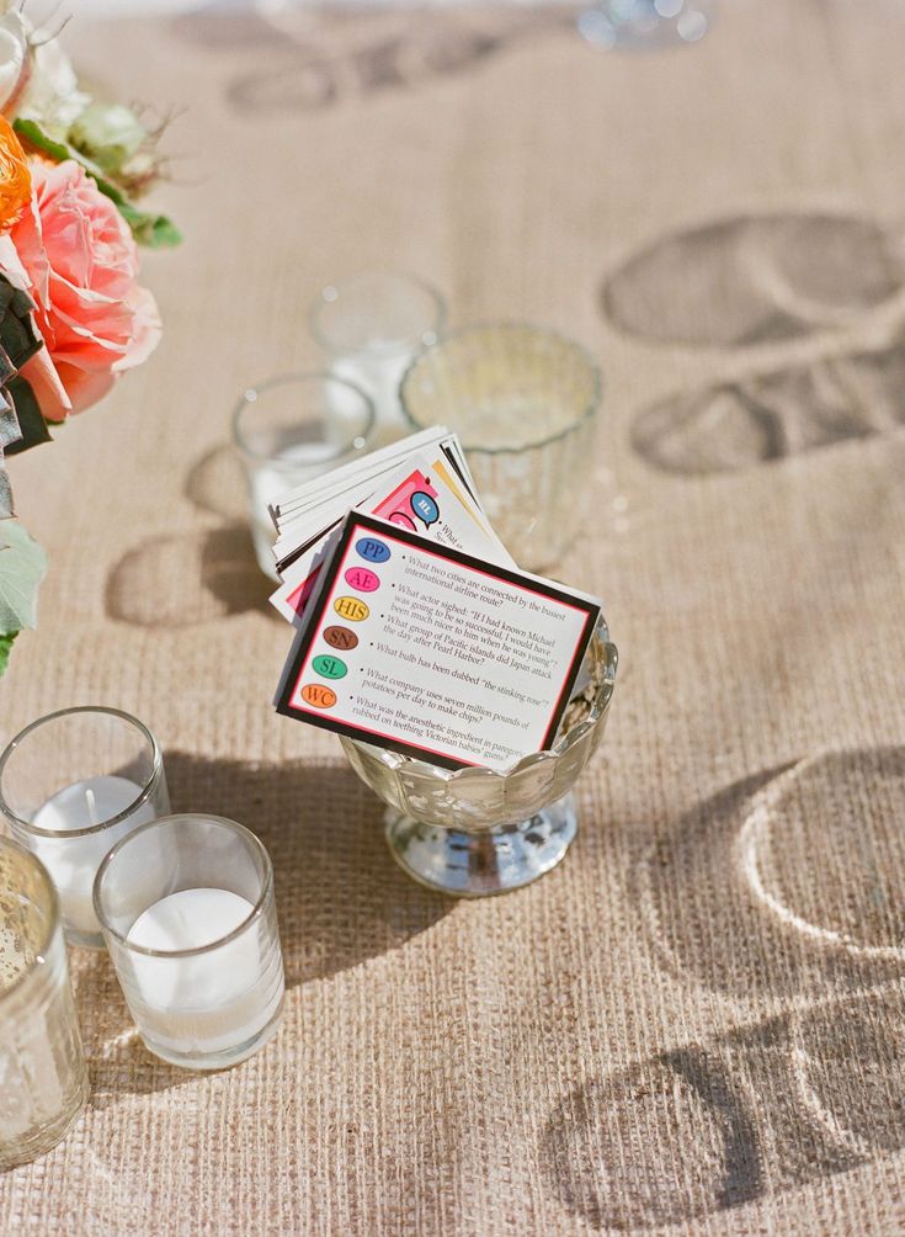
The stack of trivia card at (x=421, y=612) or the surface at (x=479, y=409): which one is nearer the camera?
The stack of trivia card at (x=421, y=612), by the look of it.
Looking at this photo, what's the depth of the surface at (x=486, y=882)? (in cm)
It's about 64.3 cm away.
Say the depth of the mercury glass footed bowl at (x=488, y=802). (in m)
0.596 m from the camera.
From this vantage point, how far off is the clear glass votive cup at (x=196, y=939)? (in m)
0.586 m from the camera.
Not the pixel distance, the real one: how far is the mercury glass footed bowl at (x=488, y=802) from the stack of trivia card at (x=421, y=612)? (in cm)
Straight line: 5.9 cm.
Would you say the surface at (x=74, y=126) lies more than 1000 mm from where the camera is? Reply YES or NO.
NO.
